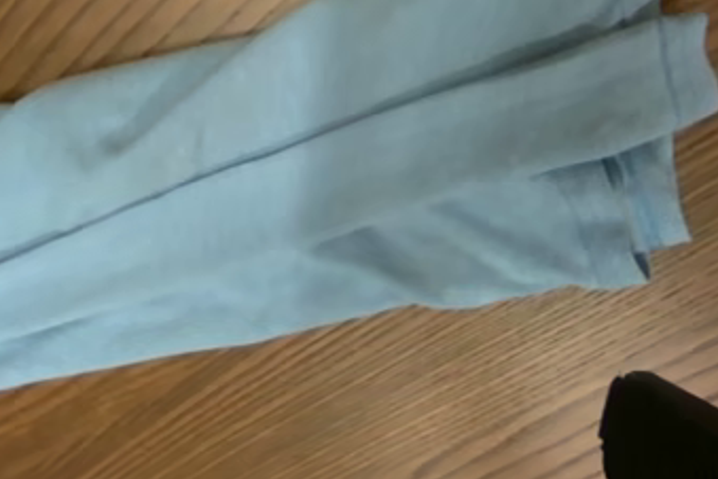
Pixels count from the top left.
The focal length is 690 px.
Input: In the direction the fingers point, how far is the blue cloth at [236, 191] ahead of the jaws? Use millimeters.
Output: Approximately 186mm
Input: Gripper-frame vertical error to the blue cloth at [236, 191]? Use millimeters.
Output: 64mm down
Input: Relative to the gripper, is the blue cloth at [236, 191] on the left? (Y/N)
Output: Y
